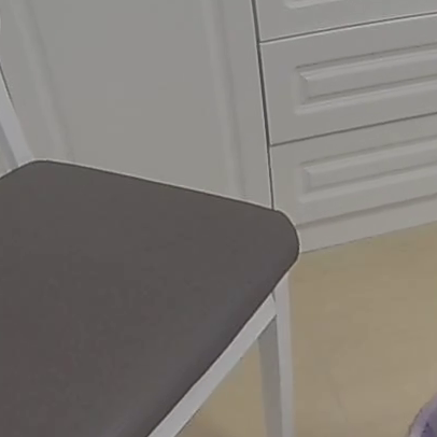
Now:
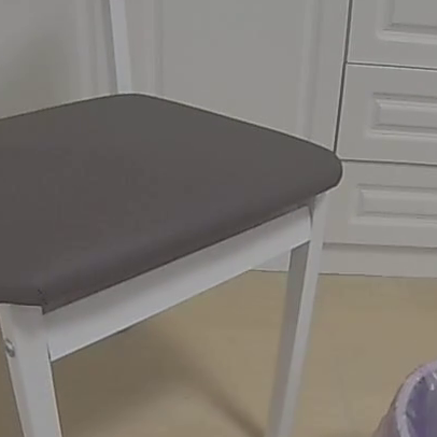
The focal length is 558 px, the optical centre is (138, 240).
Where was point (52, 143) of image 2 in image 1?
out of view
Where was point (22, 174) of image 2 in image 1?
out of view
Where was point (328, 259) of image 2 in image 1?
hidden
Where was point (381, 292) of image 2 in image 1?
[347, 262]
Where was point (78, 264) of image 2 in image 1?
out of view
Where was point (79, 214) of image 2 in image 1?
[12, 427]
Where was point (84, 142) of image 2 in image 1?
out of view
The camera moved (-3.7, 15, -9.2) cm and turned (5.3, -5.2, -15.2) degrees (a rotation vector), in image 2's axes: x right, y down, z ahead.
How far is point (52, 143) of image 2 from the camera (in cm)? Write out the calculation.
In image 1: out of view, so can't triangulate
Depth by eye: about 58.4 cm
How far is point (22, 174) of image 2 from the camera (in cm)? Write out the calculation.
In image 1: out of view, so can't triangulate
Depth by eye: about 51.0 cm
